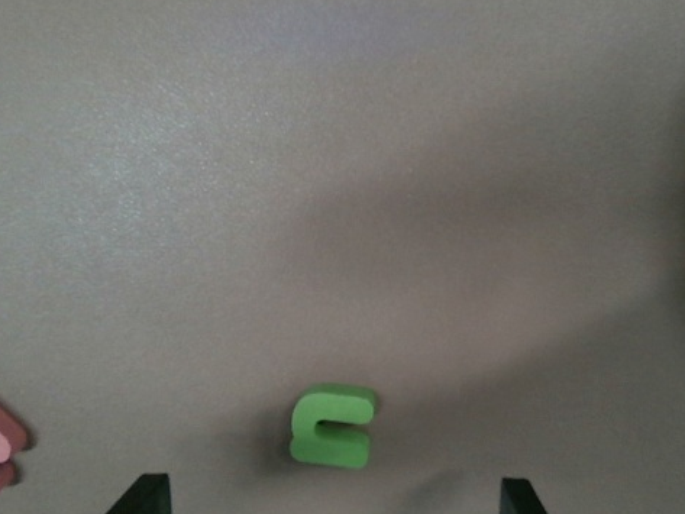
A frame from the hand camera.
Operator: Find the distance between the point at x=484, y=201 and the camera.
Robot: ~158 mm
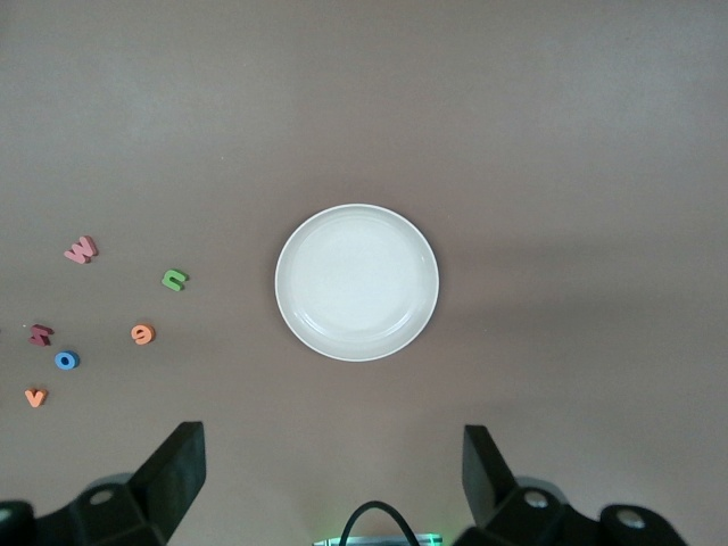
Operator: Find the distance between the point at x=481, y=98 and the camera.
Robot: ~503 mm
